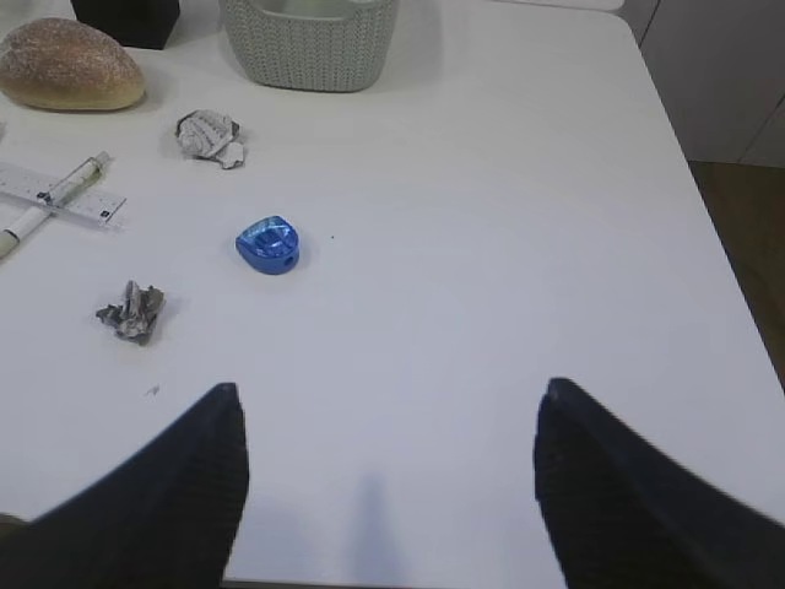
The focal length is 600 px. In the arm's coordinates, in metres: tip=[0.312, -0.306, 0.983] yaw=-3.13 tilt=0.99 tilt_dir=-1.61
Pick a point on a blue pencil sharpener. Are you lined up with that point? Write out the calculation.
Blue pencil sharpener: at (268, 244)
Spot straight below the gripper: (347, 553)
Gap right in the image ≈ -0.058 m
Gap up in the image ≈ 0.191 m
Image right, in the arm's axes = (cos(yaw), sin(yaw)) = (cos(-3.13), sin(-3.13)) = (-1.000, -0.012)
Image up, in the arm's axes = (-sin(yaw), cos(yaw)) = (0.012, -1.000)
Move = gap right × image right + gap up × image up = -0.058 × (-1.000, -0.012) + 0.191 × (0.012, -1.000) = (0.060, -0.190) m
Target = tip + move = (0.312, -0.306) + (0.060, -0.190) = (0.372, -0.496) m
Distance to move = √(0.060² + (-0.190)²) = 0.199 m
Lined up (within 0.02 m)? 0.199 ≥ 0.02, so no
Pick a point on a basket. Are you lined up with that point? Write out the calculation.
Basket: at (323, 46)
Spot straight below the gripper: (347, 553)
Gap right in the image ≈ -0.030 m
Gap up in the image ≈ 0.376 m
Image right, in the arm's axes = (cos(yaw), sin(yaw)) = (cos(-3.13), sin(-3.13)) = (-1.000, -0.012)
Image up, in the arm's axes = (-sin(yaw), cos(yaw)) = (0.012, -1.000)
Move = gap right × image right + gap up × image up = -0.030 × (-1.000, -0.012) + 0.376 × (0.012, -1.000) = (0.035, -0.376) m
Target = tip + move = (0.312, -0.306) + (0.035, -0.376) = (0.347, -0.682) m
Distance to move = √(0.035² + (-0.376)²) = 0.378 m
Lined up (within 0.02 m)? 0.378 ≥ 0.02, so no
